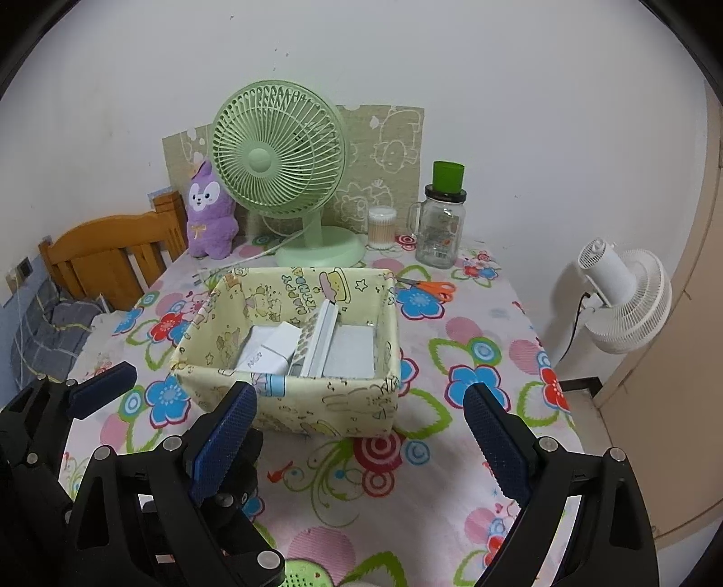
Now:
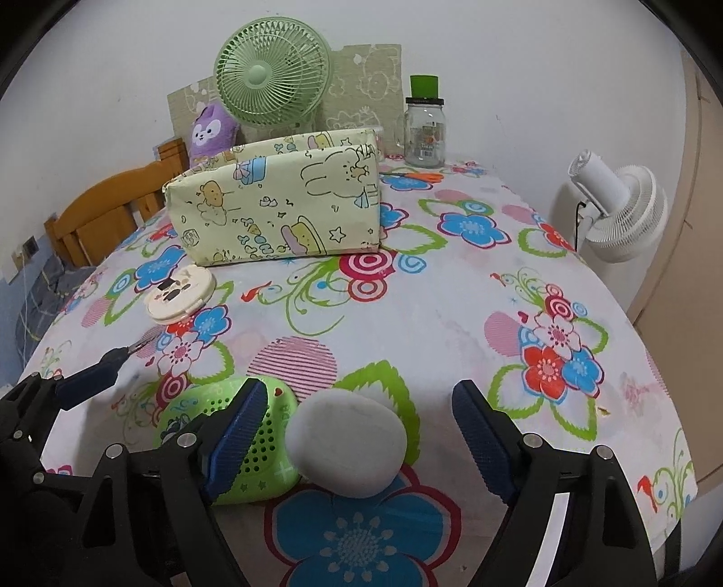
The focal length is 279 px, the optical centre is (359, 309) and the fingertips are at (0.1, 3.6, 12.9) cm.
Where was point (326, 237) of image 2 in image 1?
[343, 431]
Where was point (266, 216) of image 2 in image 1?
[286, 415]
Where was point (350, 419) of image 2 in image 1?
out of view
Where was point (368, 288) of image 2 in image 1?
[379, 482]
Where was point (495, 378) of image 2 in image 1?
[463, 560]
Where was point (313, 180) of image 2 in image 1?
[335, 404]
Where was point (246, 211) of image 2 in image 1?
[265, 409]
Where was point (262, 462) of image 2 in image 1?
out of view
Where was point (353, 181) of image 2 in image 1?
[374, 406]
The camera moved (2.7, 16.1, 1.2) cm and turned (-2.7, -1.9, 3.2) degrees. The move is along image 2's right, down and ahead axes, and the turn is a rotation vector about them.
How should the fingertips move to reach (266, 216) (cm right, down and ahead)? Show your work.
Same point in image 1: (286, 415)
Lens distortion: too large to triangulate
Depth by eye: about 21.3 cm
Right of the camera: about -7.7 cm
Down from the camera: about -7.8 cm
From the fingertips = (right, down, depth) - fingertips = (-7.7, -7.8, 21.3) - (0.1, 3.6, 12.9) = (-7.8, -11.4, 8.4) cm
Between the fingers? no
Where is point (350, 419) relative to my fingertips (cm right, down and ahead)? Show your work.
Same point in image 1: out of view, so can't triangulate
Depth by eye: about 11.2 cm
Right of the camera: about -0.4 cm
Down from the camera: about 4.7 cm
From the fingertips = (right, down, depth) - fingertips = (-0.4, 4.7, 11.2) - (0.1, 3.6, 12.9) = (-0.5, 1.1, -1.7) cm
Between the fingers? yes
